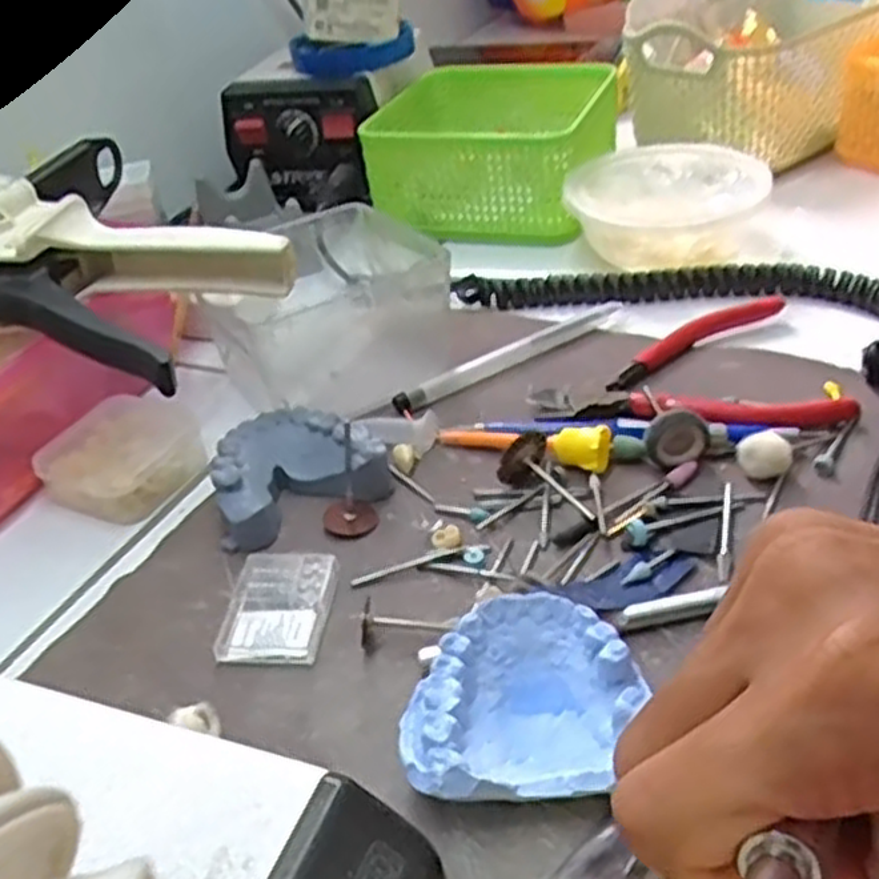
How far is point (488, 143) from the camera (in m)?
0.557
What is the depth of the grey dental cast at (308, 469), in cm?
37.1
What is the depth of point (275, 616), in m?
0.320
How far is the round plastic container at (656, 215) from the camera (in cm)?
51.1
